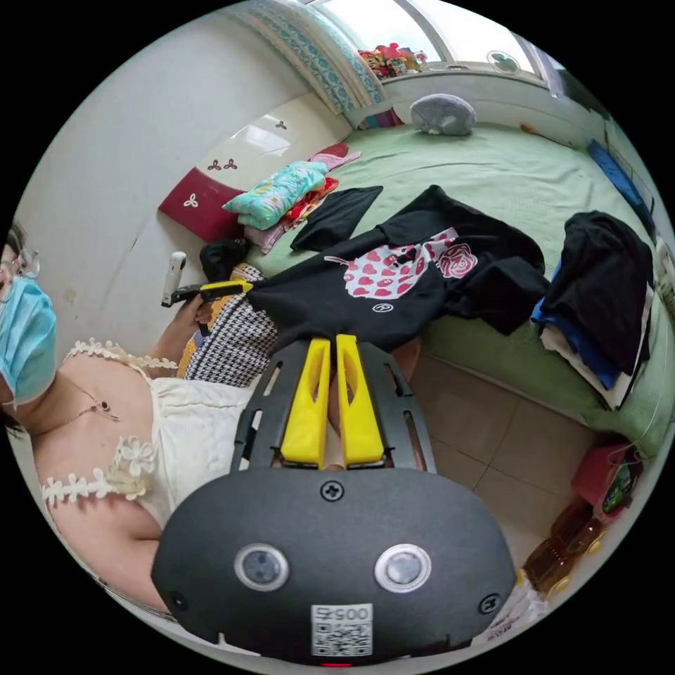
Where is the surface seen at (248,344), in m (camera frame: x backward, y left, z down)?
(-0.831, 0.412, 0.026)

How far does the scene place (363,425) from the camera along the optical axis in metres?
0.069

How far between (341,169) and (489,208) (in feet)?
2.927

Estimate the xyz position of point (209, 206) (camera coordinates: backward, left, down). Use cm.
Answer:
(-74.6, 67.6, -68.9)

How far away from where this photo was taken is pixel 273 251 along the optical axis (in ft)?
2.523

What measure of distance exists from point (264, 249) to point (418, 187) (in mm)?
663

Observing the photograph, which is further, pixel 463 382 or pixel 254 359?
pixel 254 359

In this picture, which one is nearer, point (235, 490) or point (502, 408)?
point (235, 490)

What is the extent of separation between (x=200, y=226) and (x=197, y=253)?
155mm

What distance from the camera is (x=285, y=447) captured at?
60 millimetres

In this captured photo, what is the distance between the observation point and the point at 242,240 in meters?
0.825

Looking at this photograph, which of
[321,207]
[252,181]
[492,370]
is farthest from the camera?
[252,181]

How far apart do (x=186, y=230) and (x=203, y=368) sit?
0.740 m

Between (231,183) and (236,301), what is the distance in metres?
0.717

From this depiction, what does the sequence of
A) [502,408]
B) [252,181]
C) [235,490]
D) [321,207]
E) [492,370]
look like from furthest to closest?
[252,181]
[321,207]
[502,408]
[492,370]
[235,490]

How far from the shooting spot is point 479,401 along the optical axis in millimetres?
602

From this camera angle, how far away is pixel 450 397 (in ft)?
2.166

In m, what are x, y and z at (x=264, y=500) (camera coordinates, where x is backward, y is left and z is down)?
(-0.040, 0.021, 0.044)

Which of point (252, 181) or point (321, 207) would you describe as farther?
point (252, 181)

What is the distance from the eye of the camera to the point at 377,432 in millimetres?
67

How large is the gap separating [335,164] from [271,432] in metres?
1.379

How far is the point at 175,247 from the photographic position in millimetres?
751

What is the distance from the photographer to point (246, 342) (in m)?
0.820
